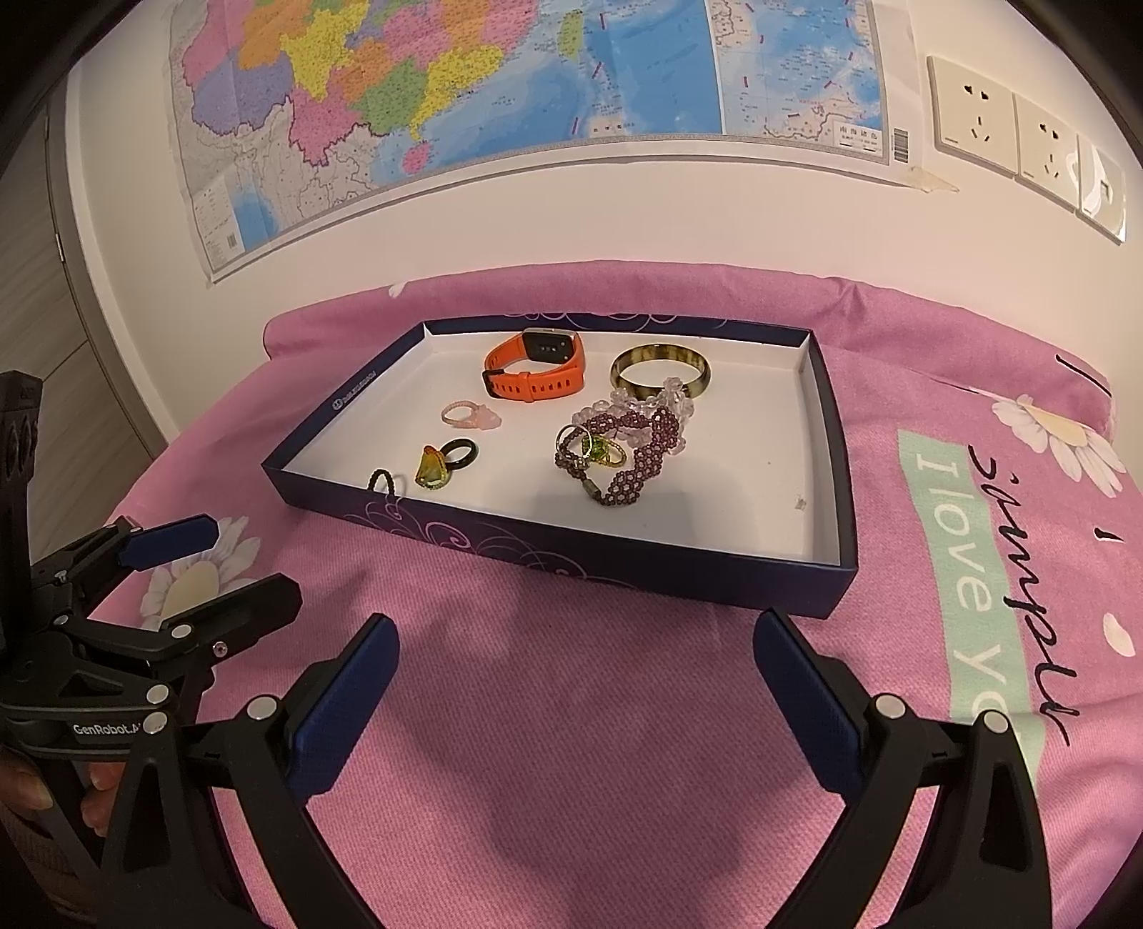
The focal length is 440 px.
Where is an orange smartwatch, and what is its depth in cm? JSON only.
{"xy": [537, 375], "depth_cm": 25.2}
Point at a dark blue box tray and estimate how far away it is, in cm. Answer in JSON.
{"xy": [571, 564], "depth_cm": 16.2}
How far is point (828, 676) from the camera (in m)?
0.072
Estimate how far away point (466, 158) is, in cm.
30.1
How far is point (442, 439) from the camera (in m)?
0.249
